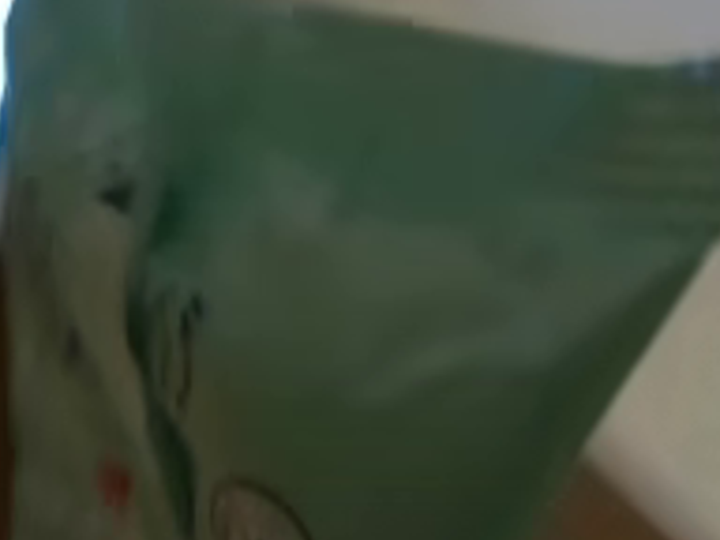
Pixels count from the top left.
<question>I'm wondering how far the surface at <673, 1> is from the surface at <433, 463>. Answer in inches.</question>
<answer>10.2 in</answer>
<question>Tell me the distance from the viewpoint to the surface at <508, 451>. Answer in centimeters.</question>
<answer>7.3 cm</answer>
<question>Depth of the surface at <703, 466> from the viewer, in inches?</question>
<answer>20.5 in</answer>
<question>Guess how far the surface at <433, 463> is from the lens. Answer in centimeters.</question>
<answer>7.3 cm</answer>
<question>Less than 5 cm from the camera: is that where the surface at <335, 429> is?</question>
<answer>Nope</answer>
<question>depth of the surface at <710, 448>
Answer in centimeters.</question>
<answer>50.5 cm</answer>
